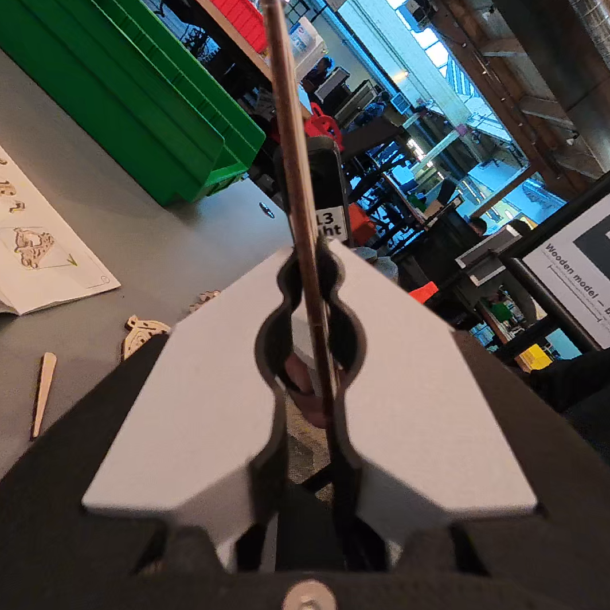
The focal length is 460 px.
Work out how far the thin wooden model sheet near (289, 110) is from the camera's viewpoint. A rough figure will do.

110 mm.

How far is the green bin near (96, 75) from me, looking through this camera? A rough figure will do.

442 mm.

So how far is the green bin near (96, 75) from the thin wooden model sheet near (289, 110)? A rough figure will do.

423 mm.

